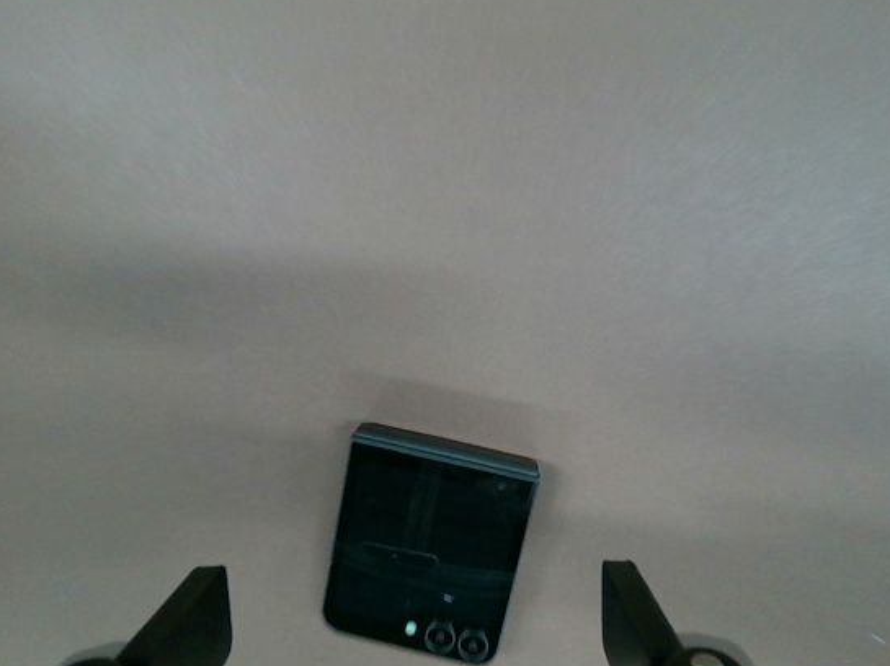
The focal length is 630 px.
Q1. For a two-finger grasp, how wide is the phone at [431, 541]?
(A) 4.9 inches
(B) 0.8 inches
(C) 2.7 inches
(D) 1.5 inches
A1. (C)

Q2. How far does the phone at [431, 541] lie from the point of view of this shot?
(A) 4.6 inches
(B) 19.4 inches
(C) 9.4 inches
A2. (C)

